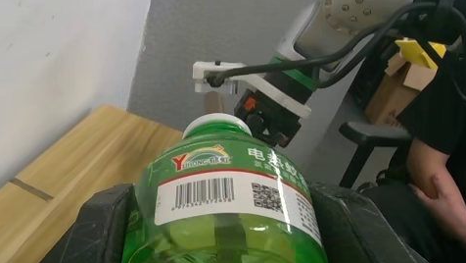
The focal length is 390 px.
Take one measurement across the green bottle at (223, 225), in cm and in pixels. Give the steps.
True size ~ 3.8 cm
Endpoints: (123, 252), (310, 203)
Apparent size = sqrt((310 - 123)**2 + (252 - 203)**2) = 193 px
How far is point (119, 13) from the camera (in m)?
0.542
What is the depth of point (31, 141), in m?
0.397
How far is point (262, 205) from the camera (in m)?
0.069
